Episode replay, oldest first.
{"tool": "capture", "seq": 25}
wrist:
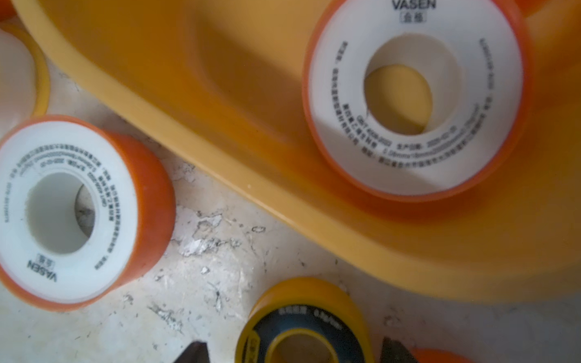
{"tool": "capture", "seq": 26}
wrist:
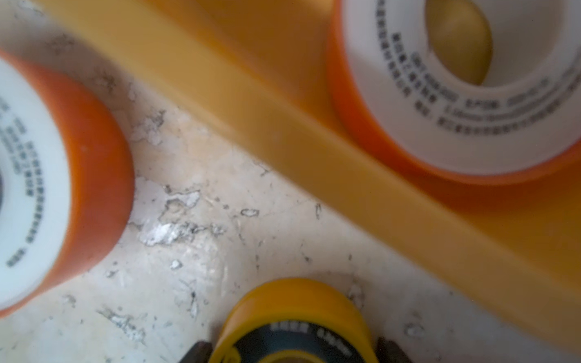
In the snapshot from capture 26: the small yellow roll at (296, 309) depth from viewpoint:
7.5 cm
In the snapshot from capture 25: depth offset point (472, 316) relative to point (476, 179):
2.4 cm
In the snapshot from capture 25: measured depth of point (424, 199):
9.0 cm
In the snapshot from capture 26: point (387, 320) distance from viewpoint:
9.2 cm
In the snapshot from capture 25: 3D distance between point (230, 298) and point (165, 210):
4.7 cm
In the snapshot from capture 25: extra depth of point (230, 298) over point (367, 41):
2.8 cm
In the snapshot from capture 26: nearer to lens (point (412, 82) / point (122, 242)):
point (412, 82)
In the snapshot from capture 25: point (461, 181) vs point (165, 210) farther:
point (165, 210)
